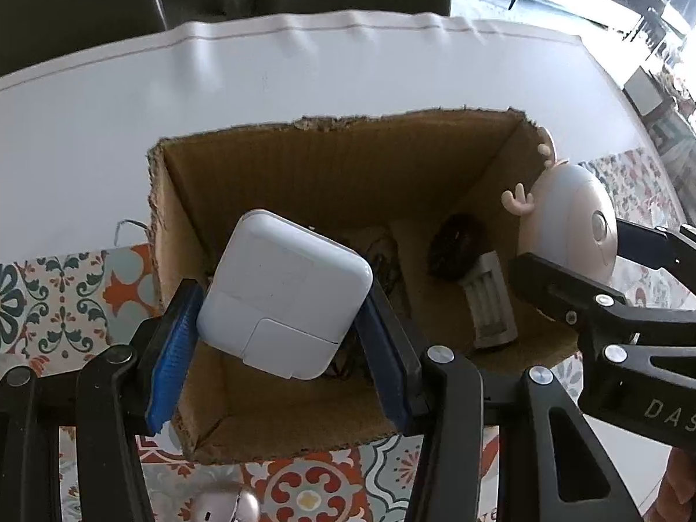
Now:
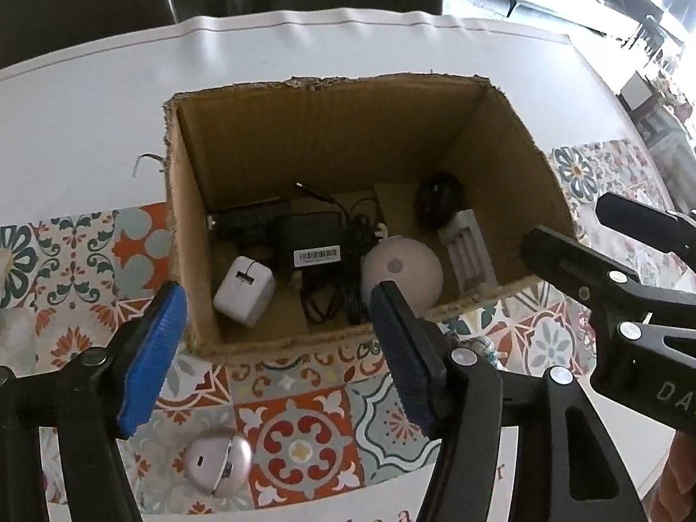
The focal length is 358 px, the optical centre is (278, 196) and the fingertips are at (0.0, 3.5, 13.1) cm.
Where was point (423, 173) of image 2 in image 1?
[443, 211]
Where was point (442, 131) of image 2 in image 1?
[468, 166]
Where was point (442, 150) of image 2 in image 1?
[465, 185]
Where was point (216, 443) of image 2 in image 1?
[223, 497]
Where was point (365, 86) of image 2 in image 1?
[388, 125]
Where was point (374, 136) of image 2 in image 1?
[392, 177]
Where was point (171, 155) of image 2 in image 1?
[157, 219]
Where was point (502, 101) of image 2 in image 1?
[535, 137]
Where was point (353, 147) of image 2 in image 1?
[369, 190]
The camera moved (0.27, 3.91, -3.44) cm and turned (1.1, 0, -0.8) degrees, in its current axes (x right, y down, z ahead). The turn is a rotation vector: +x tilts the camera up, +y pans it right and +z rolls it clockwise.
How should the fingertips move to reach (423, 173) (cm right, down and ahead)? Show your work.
In image 1: (443, 211)
Lens distortion: too large to triangulate
Depth by eye: about 32.9 cm
Right of the camera: about 14.2 cm
Down from the camera: about -2.3 cm
Offset = (right, down, depth) - fingertips = (14.2, -2.3, 32.9) - (0.0, 3.5, 13.1) = (14.2, -5.8, 19.8) cm
If I closed now, would that point be between the fingertips? no
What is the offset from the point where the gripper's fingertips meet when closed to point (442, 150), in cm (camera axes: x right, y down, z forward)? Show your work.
In image 1: (465, 185)
Lens distortion: too large to triangulate
Depth by eye: about 29.8 cm
Right of the camera: about 14.8 cm
Down from the camera: about -4.2 cm
Offset = (right, down, depth) - fingertips = (14.8, -4.2, 29.8) - (0.0, 3.5, 13.1) = (14.8, -7.7, 16.7) cm
If I closed now, would that point be between the fingertips? no
